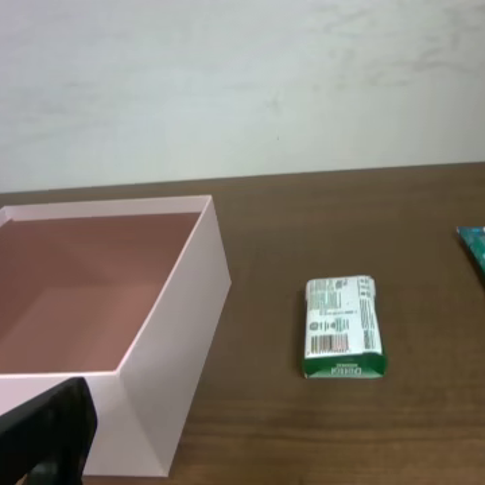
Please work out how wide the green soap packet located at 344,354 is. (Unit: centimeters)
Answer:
5.1 cm
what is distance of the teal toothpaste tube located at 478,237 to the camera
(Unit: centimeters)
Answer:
41.4 cm
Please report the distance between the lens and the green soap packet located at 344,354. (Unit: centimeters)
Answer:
29.0 cm
